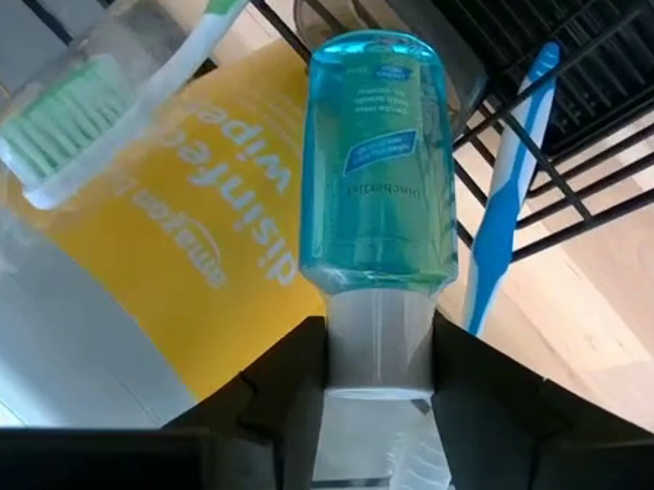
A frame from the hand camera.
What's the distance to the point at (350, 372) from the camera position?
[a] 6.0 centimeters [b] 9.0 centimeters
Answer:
[b]
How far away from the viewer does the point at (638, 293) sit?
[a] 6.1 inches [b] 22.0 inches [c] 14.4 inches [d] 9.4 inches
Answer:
[d]
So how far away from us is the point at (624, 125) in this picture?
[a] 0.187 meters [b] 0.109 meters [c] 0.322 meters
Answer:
[a]
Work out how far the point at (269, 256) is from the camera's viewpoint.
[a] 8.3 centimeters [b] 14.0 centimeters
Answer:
[b]
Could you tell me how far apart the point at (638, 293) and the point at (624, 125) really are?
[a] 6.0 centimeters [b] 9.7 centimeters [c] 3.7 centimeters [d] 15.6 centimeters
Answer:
[b]
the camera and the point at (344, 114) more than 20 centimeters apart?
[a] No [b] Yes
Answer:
[a]
